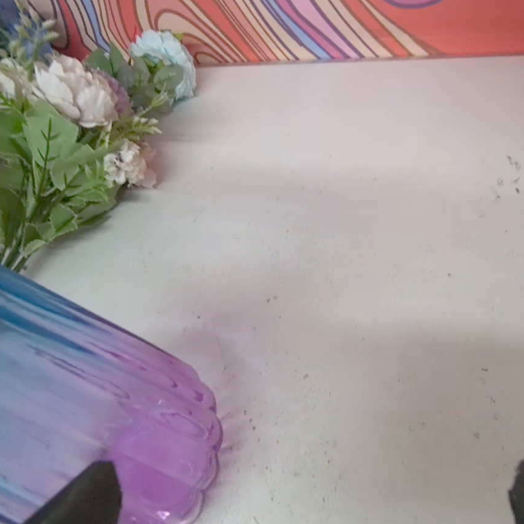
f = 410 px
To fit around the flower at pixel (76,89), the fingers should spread 0.04 m.
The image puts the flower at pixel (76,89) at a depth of 0.31 m.
